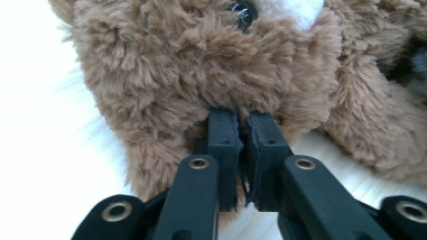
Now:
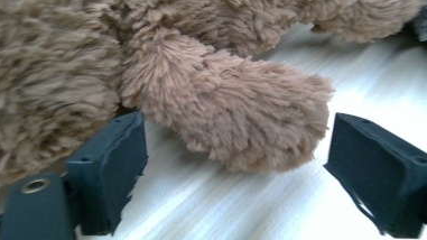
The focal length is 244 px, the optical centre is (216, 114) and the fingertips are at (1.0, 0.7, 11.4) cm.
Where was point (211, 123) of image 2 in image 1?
[393, 140]
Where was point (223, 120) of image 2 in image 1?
[405, 139]
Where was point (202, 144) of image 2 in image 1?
[374, 154]
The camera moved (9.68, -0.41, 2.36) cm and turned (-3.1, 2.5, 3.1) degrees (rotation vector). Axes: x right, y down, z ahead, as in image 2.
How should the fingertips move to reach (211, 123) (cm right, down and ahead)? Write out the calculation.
In image 1: (393, 140)
Lens distortion: small
Without the rotation = (393, 140) rotated by (3.1, -2.5, -3.1) degrees = (377, 117)
Parallax in x = 377 - 211 = 166 px
Pixels from centre = 377 - 216 = 161 px
Depth = (focal length * move right - pixels from centre * move ahead) / parallax = (244 * 9.68 - 161 * 2.36) / 166 = (2361.92 - 379.96) / 166 = 1981.96 / 166 = 11.9 cm
Right of the camera = (x - centre x) * depth / focal length = (211 - 216) * 11.9 / 244 = -0.2 cm
Down from the camera = (y - centre y) * depth / focal length = (123 - 114) * 11.9 / 244 = 0.4 cm
Offset = (right, down, depth) - fingertips = (-0.2, 0.4, 11.9) - (1.0, 0.7, 11.4) = (-1.2, -0.3, 0.5) cm
Between the fingers? maybe
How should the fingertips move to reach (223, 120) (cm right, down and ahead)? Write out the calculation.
In image 1: (405, 139)
Lens distortion: small
Without the rotation = (405, 139) rotated by (3.1, -2.5, -3.1) degrees = (389, 116)
Parallax in x = 389 - 223 = 166 px
Pixels from centre = 389 - 216 = 173 px
Depth = (focal length * move right - pixels from centre * move ahead) / parallax = (244 * 9.68 - 173 * 2.36) / 166 = (2361.92 - 408.28) / 166 = 1953.64 / 166 = 11.8 cm
Right of the camera = (x - centre x) * depth / focal length = (223 - 216) * 11.8 / 244 = 0.3 cm
Down from the camera = (y - centre y) * depth / focal length = (120 - 114) * 11.8 / 244 = 0.3 cm
Offset = (right, down, depth) - fingertips = (0.3, 0.3, 11.8) - (1.0, 0.7, 11.4) = (-0.7, -0.4, 0.4) cm
Between the fingers? yes
